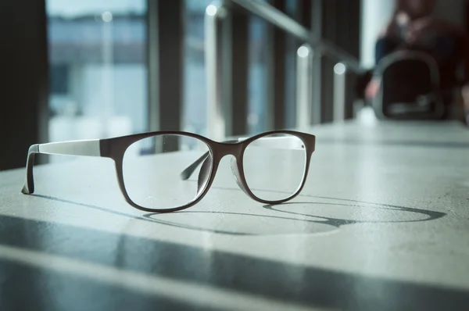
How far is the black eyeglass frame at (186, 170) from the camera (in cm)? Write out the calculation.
Endpoints: (25, 174), (308, 170)
Physical size ≈ 25.3 cm
Size in the image = √((308 - 25)² + (174 - 170)²) = 283 px
Focal length ≈ 530 px
Distance = focal length × physical size / size in the image = 530 × 25.3 / 283 = 47.4 cm
